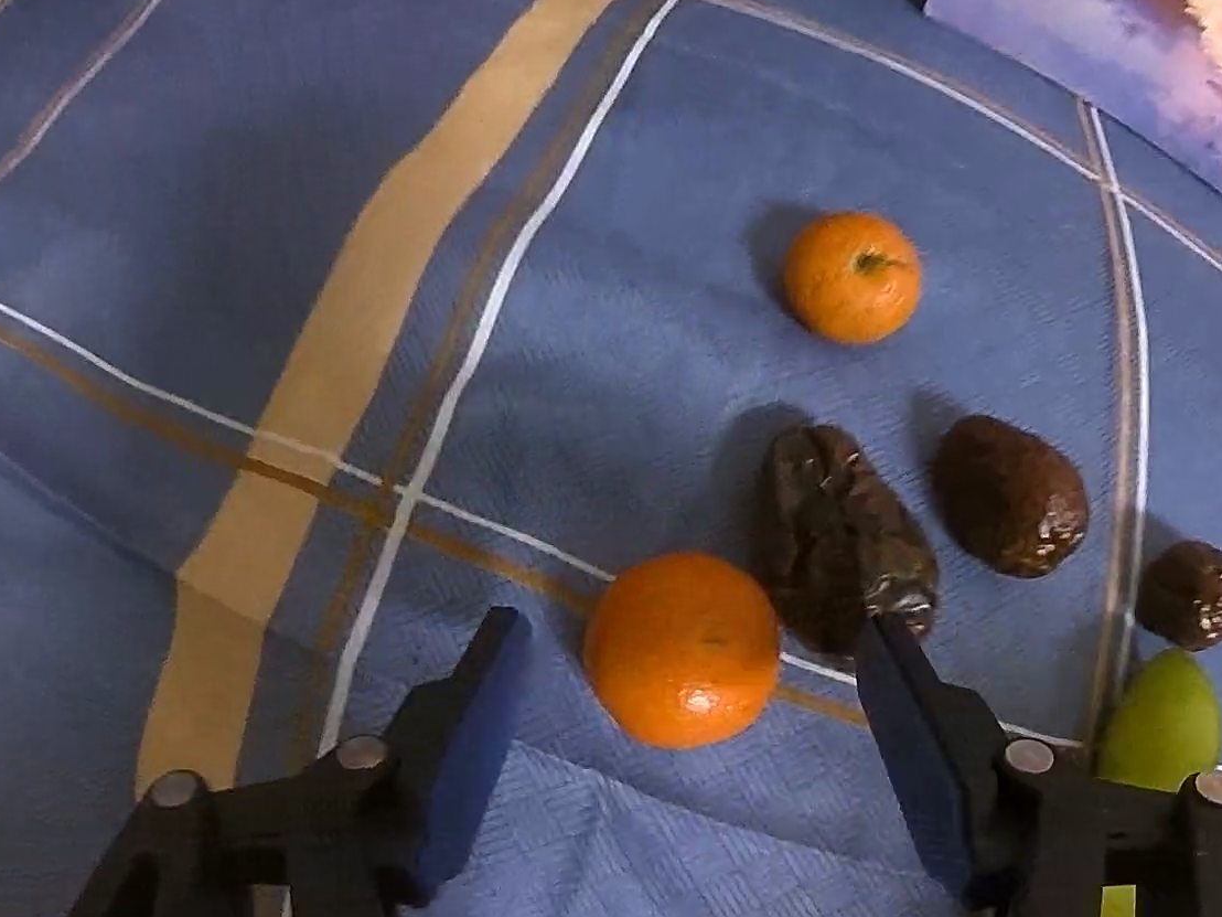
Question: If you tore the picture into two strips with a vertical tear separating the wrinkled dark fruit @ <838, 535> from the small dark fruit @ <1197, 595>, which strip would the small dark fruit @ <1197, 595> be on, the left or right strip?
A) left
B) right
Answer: B

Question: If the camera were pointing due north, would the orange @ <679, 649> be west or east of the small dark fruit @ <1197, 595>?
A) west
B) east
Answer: A

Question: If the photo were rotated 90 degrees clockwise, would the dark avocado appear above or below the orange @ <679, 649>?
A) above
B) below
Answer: B

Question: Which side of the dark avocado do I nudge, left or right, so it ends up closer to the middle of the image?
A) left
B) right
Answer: B

